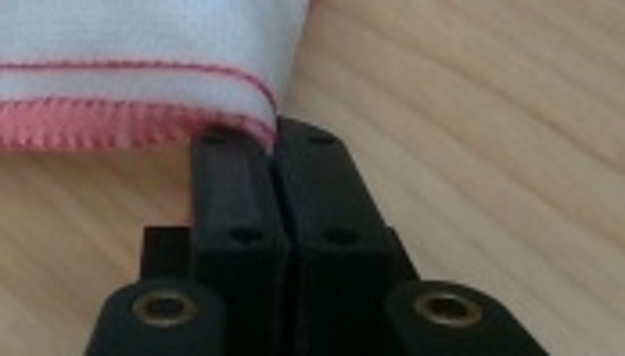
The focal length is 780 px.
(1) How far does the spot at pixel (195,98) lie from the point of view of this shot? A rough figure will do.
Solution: About 10 cm.
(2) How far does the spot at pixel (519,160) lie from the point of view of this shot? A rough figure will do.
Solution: About 16 cm.
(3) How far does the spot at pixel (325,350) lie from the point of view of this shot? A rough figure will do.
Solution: About 8 cm.
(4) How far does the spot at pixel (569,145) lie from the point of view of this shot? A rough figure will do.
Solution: About 16 cm.
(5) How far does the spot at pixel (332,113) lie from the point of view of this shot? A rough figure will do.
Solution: About 15 cm.
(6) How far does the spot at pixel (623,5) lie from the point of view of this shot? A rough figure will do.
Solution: About 18 cm.
